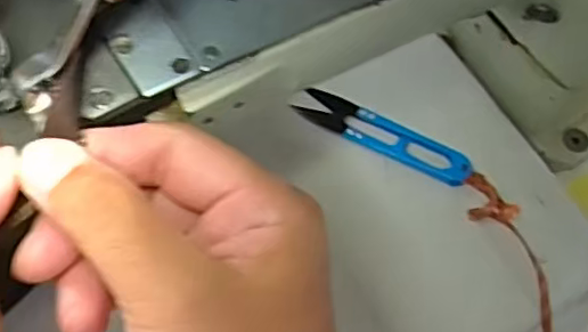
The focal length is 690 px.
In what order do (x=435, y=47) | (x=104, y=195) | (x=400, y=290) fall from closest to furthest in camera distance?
(x=104, y=195)
(x=400, y=290)
(x=435, y=47)

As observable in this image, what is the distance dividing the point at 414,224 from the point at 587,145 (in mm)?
122

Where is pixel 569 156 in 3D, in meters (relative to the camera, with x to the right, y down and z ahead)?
(0.157, -0.005, 0.387)

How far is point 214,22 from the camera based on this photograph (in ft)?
0.79

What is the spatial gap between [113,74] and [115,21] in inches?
0.86

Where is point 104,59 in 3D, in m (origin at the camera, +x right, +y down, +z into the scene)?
(-0.062, -0.035, 0.230)

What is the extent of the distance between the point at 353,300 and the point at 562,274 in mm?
106

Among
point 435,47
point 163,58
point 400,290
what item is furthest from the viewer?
point 435,47

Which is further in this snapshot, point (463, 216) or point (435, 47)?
point (435, 47)

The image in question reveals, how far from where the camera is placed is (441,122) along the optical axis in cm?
39.2

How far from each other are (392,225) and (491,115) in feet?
0.29

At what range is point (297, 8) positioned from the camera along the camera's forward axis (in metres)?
0.24

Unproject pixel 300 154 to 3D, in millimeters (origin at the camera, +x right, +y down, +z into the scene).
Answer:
(3, -6, 363)

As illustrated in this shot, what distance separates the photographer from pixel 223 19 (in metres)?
0.24

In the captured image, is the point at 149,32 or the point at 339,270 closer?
the point at 149,32

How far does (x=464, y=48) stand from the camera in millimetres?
392

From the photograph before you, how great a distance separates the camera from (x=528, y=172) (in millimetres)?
359

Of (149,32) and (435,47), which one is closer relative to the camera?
(149,32)

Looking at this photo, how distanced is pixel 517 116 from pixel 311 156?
11.8 cm

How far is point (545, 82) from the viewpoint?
1.151ft

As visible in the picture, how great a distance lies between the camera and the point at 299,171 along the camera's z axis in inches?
14.12

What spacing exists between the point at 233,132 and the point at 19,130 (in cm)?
16.4

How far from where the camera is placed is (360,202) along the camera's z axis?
0.35 metres
